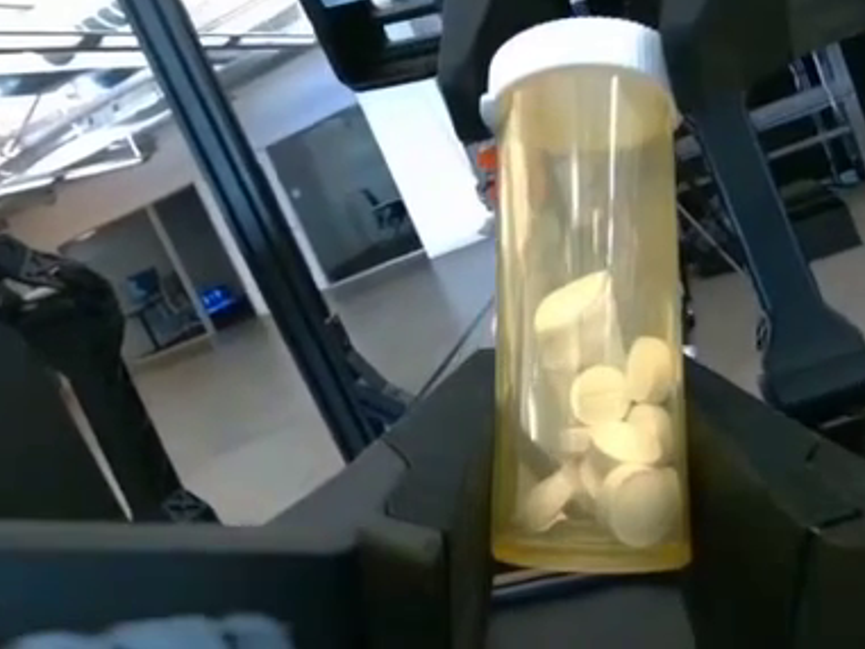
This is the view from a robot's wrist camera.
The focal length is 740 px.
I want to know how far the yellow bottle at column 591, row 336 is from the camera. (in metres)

0.089 metres

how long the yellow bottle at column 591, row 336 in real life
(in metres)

0.073 metres

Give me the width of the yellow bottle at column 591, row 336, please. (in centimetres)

2.4 centimetres

